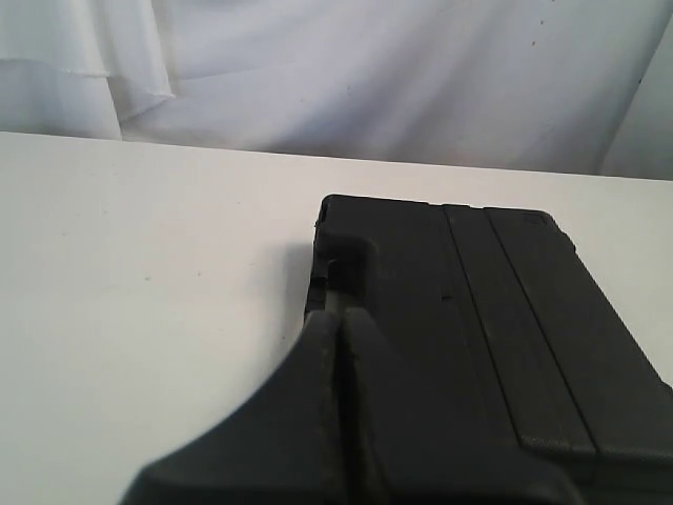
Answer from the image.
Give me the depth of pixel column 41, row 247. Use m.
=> Around 0.477 m
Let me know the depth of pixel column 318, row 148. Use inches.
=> Around 34.1 in
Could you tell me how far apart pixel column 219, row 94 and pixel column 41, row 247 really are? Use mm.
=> Around 416 mm
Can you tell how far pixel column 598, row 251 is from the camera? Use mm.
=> Around 535 mm
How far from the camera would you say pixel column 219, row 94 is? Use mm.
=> Around 814 mm
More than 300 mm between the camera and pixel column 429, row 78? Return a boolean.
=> True
